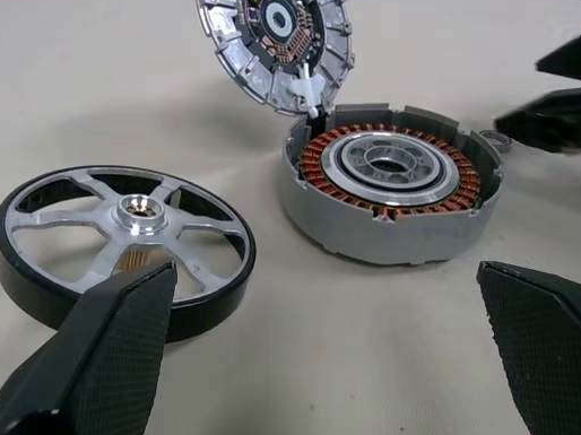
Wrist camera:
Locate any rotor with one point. (123, 243)
